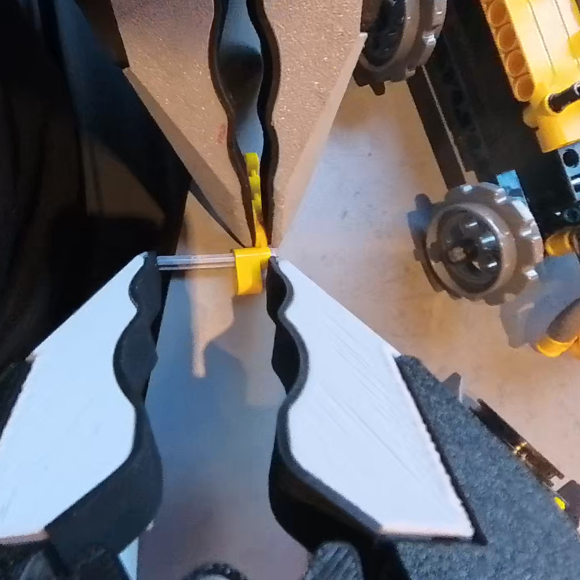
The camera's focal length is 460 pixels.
Question: Would you say pixel <314, 430> or pixel <190, 104> is farther from the camera? Reply in plain English.
Answer: Pixel <190, 104> is the farther one.

Question: which is nearer, pixel <556, 91> or pixel <482, 325>
Reply in plain English.
Answer: Pixel <556, 91>, by the look of it.

Question: Measure how far pixel <190, 104> and pixel <87, 388> are from each other. Reply in plain English.
Answer: I get 78 mm.

